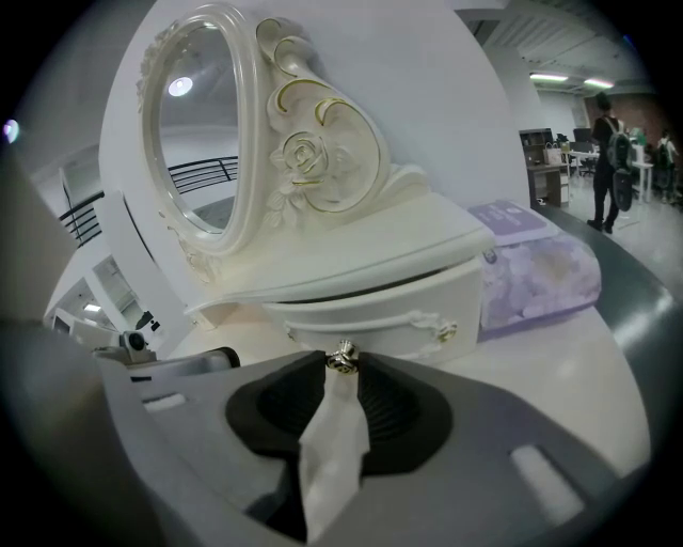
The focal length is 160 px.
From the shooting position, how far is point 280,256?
285 millimetres

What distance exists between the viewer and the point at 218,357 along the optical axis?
80 mm

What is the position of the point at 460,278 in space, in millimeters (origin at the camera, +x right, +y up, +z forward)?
(67, -3, 80)

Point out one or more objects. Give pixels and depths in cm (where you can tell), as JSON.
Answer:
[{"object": "lilac tissue box", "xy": [539, 262]}, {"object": "small metal knob", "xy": [342, 360]}, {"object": "small drawer", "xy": [395, 315], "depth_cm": 9.7}]

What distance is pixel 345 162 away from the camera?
0.543 ft

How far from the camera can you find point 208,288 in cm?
47.1

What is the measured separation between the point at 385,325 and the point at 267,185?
244mm

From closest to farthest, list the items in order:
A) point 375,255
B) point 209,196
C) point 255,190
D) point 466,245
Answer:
1. point 466,245
2. point 375,255
3. point 255,190
4. point 209,196

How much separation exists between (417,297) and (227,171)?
5871mm

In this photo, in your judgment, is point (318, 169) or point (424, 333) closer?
point (424, 333)

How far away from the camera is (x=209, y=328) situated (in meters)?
0.385

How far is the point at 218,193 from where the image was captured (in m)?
3.402

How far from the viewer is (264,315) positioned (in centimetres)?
31.3

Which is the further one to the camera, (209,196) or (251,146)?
(209,196)

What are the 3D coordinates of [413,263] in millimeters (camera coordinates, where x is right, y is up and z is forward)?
(35, 5, 75)

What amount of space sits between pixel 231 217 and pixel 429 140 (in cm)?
33.2

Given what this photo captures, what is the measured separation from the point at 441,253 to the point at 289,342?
0.221 metres

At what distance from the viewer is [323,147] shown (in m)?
0.151
